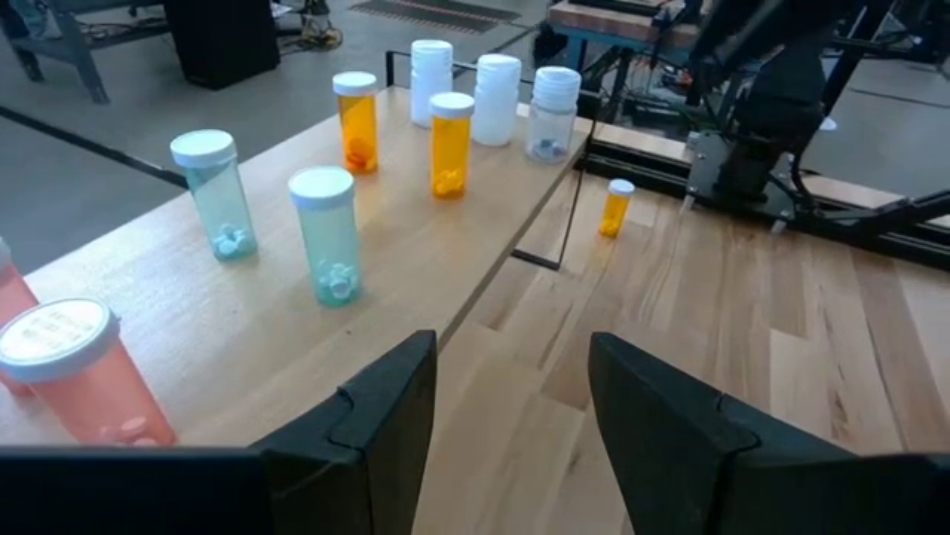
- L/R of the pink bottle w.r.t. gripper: Left
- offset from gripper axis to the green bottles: Left by 5.3 inches / up by 0.3 inches
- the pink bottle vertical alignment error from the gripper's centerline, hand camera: Down by 0.5 inches
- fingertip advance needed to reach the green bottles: 5.3 inches
